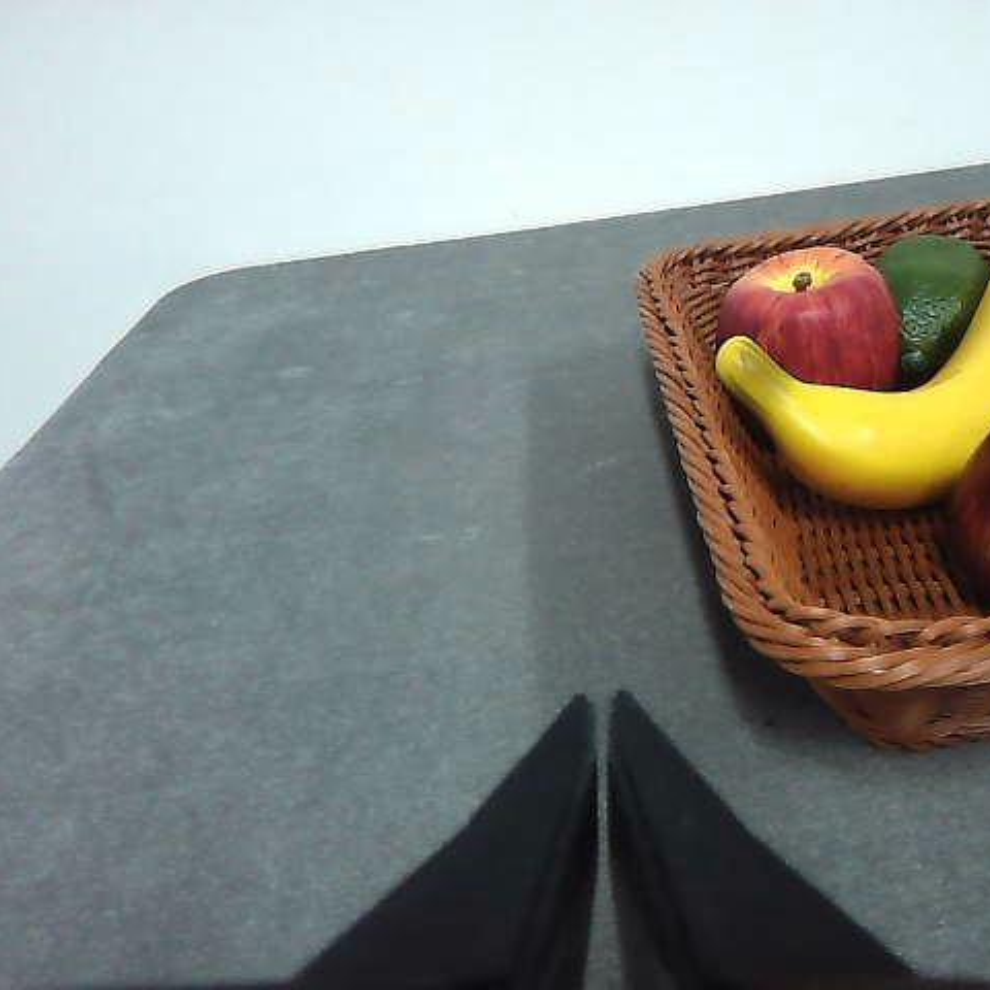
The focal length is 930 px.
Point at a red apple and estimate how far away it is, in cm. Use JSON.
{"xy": [819, 310], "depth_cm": 33.6}
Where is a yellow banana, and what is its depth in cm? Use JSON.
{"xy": [869, 448], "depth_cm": 30.0}
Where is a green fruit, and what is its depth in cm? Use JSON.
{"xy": [939, 273], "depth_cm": 38.3}
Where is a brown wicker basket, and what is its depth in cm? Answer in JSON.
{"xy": [842, 592], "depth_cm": 30.1}
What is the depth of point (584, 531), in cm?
36.4
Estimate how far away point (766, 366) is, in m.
0.304
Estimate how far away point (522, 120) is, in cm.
65.8
